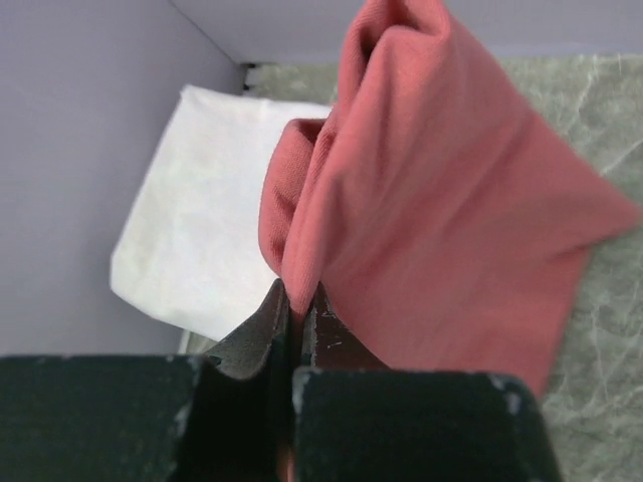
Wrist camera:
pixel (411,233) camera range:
162 millimetres
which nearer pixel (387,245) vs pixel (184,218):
pixel (387,245)
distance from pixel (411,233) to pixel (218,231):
220 millimetres
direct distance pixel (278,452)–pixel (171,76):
458 millimetres
